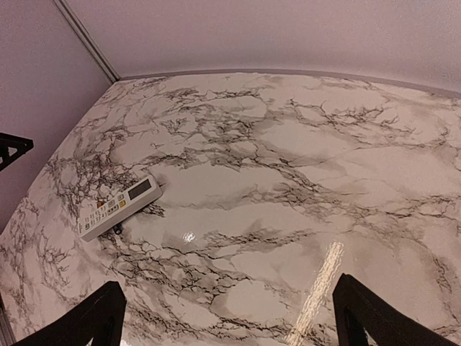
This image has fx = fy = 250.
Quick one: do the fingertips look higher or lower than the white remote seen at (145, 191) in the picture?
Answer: In the picture, the fingertips appear lower than the white remote seen at (145, 191).
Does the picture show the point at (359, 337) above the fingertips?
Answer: No.
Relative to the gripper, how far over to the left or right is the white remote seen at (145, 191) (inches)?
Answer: The sideways correction needed to align the end effector with the white remote seen at (145, 191) is 4.6 in left.
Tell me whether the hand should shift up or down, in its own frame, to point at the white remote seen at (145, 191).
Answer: To aim directly at the white remote seen at (145, 191), the end effector must shift, in its own frame, down.
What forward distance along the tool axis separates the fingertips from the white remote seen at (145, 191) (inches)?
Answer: To be level with the white remote seen at (145, 191), the gripper must still advance 9.3 in.
